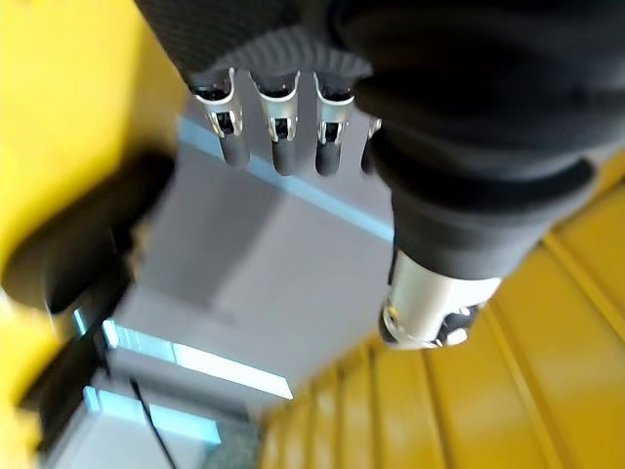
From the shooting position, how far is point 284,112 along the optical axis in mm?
175

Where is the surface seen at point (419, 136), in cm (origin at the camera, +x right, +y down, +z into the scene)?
(2.0, -2.2, 6.1)

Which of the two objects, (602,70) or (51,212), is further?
(51,212)

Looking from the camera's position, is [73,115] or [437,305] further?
[73,115]

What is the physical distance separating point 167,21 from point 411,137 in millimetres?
68

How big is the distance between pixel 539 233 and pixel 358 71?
0.187 ft

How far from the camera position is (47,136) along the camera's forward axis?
18.7 centimetres

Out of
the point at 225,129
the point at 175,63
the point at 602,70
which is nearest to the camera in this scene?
the point at 602,70

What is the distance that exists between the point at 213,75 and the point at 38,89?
0.121 metres

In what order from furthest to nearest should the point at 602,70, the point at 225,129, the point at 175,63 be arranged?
the point at 225,129
the point at 175,63
the point at 602,70

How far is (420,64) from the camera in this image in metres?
0.053

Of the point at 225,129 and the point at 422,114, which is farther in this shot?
the point at 225,129

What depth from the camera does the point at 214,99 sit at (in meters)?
0.137

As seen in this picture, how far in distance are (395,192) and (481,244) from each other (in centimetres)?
2.3

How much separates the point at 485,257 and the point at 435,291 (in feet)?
0.051

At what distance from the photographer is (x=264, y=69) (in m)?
0.083

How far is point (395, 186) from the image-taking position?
0.072 meters

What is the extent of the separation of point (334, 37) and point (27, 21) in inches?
6.54

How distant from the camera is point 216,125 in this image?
0.158 metres

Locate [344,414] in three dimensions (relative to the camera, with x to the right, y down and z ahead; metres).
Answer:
(0.088, 0.645, 1.119)

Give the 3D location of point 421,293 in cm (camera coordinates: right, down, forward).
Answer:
(2.7, 1.4, 8.0)

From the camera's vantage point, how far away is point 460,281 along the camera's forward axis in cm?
7.5

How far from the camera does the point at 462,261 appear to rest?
2.83 inches
